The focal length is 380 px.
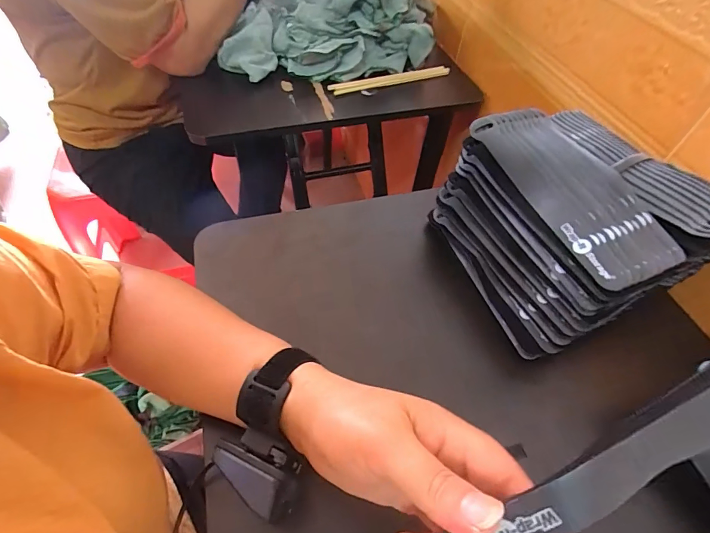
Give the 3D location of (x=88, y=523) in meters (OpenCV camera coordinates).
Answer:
(-0.139, 0.134, 0.198)

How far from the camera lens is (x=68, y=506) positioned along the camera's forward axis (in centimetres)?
19.6

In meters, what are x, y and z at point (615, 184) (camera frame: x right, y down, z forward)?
(0.226, -0.071, 0.332)

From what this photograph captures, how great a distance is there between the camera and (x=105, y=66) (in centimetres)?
58.8

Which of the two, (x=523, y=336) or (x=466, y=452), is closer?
(x=466, y=452)

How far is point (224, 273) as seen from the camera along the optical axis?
44.1cm

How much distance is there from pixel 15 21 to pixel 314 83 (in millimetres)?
447

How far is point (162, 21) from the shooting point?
508 millimetres

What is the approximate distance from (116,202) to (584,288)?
0.85 m

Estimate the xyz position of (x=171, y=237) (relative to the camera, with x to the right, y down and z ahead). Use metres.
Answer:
(-0.403, -0.063, 0.835)

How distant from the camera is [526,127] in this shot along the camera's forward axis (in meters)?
0.38

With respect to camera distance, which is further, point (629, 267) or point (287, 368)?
point (629, 267)

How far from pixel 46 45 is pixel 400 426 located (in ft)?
2.45

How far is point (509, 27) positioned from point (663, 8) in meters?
0.26

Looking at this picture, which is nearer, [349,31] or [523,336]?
[523,336]

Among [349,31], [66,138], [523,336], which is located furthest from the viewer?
[66,138]

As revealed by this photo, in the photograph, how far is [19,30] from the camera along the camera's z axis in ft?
1.88

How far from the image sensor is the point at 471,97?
1.980 ft

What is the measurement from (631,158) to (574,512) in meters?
0.34

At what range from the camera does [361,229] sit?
0.46m

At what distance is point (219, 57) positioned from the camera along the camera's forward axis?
0.60 metres

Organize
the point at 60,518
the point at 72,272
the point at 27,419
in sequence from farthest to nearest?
1. the point at 72,272
2. the point at 27,419
3. the point at 60,518

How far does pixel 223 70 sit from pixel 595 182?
1.853 feet
